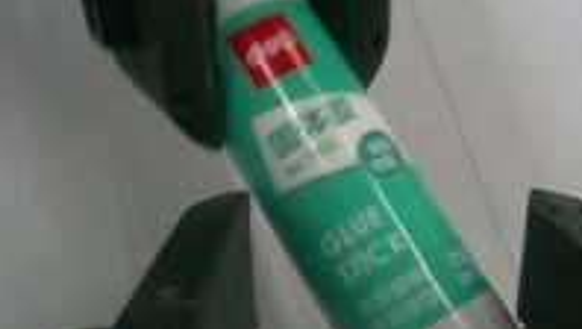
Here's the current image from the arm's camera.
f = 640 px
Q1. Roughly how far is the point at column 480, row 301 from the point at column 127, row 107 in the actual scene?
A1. 10.3 cm.

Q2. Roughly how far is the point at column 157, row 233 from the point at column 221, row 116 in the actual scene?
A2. 5.3 cm.

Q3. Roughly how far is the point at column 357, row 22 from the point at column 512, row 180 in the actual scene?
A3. 9.4 cm.

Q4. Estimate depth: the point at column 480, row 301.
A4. 8.9 cm.

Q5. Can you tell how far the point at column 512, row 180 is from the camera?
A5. 18.2 cm.

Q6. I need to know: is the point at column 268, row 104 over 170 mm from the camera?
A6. No.

